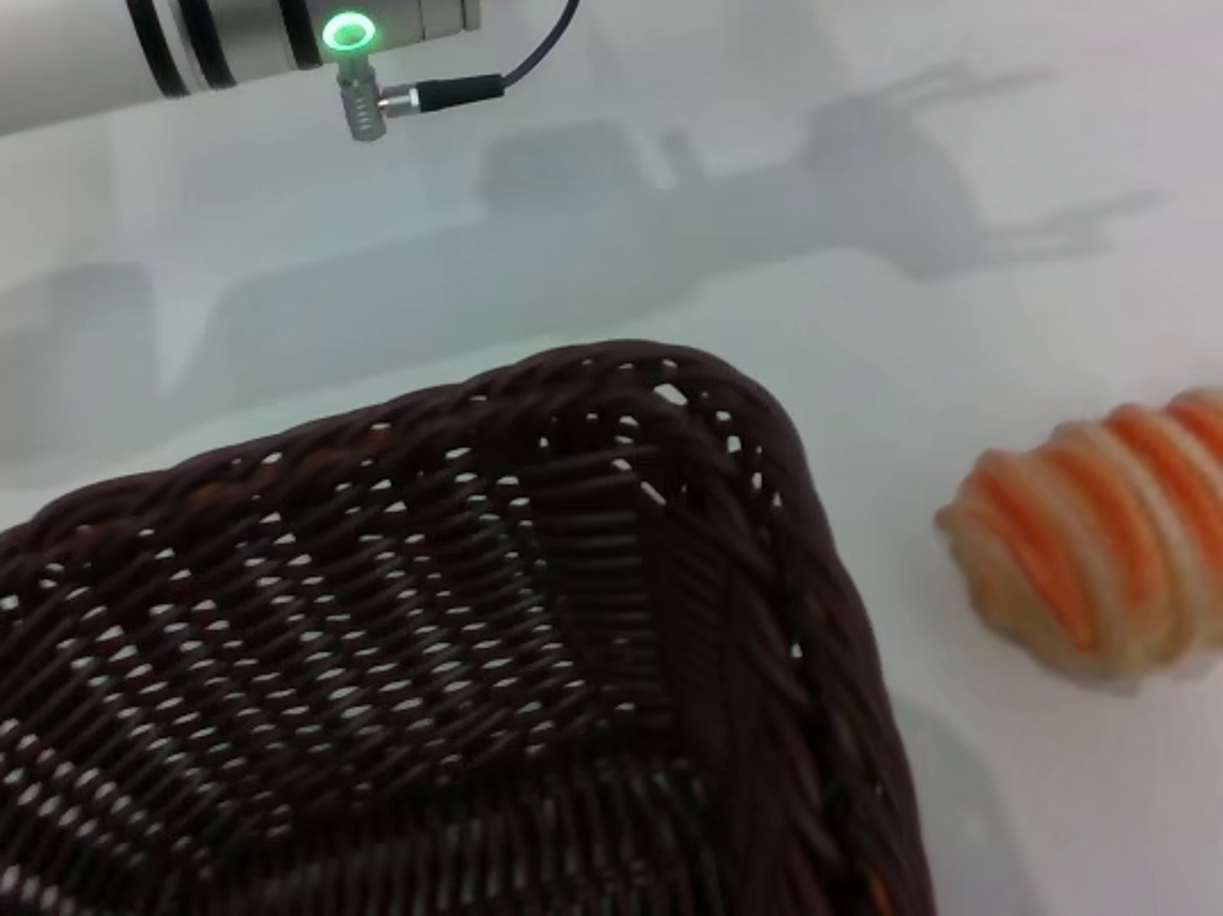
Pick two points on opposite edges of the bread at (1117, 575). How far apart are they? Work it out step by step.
True size ~ 6.4 cm
Edges: (1069, 425), (1149, 674)
Size in the image = sqrt((1149 - 1069)**2 + (674 - 425)**2) = 262 px
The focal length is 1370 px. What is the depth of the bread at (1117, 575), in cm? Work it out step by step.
Distance = focal length * true size / size in the image = 1370 * 6.4 / 262 = 33.5 cm
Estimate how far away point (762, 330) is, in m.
0.450
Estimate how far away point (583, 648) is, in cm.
36.7
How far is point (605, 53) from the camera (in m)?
0.541
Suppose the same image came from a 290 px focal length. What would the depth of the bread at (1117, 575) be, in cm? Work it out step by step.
Distance = focal length * true size / size in the image = 290 * 6.4 / 262 = 7.1 cm
